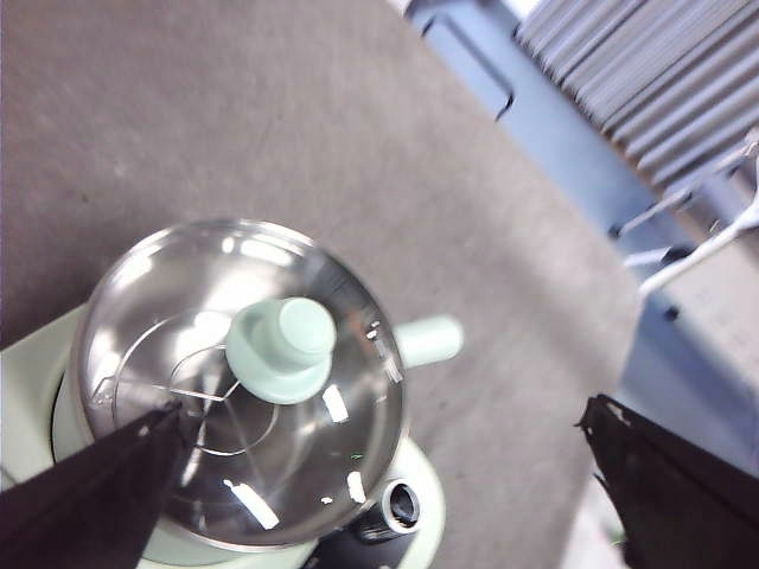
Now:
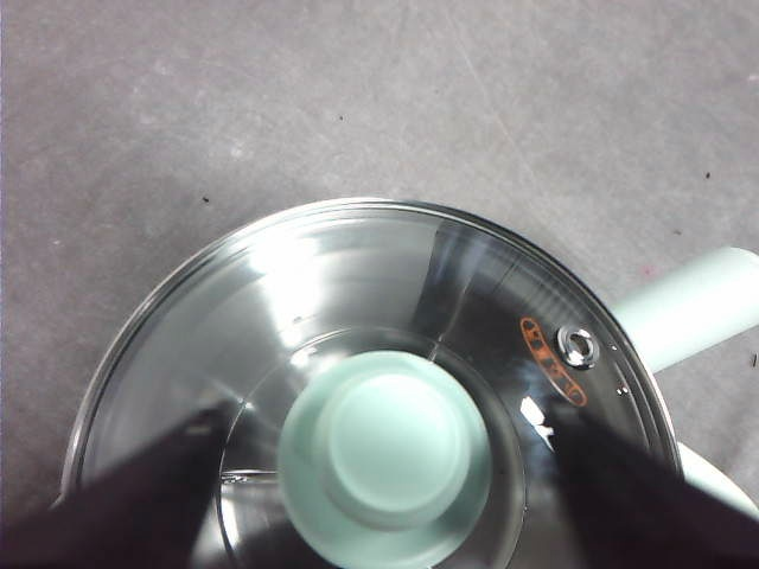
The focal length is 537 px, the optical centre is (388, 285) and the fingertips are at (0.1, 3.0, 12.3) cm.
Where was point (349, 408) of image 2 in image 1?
[289, 308]
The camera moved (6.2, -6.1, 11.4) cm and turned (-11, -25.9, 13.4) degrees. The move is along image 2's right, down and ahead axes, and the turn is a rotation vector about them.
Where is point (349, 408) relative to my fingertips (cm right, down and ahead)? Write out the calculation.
Same point in image 1: (289, 308)
Lens distortion: small
With the camera's turn undone = (289, 308) rotated by (11, 25.9, -13.4) degrees = (531, 196)
Parallax in y = 196 - 408 = -212 px
Pixels from centre = 196 - 285 = -89 px
Depth = (focal length * move down - pixels from centre * move ahead) / parallax = (537 * (-6.1) - (-89) * 11.4) / (-212) = (-3275.7 - (-1014.6)) / (-212) = -2261.1 / (-212) = 10.7 cm
Right of the camera = (x - centre x) * depth / focal length = (349 - 388) * 10.7 / 537 = -0.8 cm
Down from the camera = (y - centre y) * depth / focal length = (408 - 285) * 10.7 / 537 = 2.5 cm
From the fingertips = (right, down, depth) - fingertips = (-0.8, 2.5, 10.7) - (0.1, 3.0, 12.3) = (-0.9, -0.5, -1.6) cm
Between the fingers? maybe
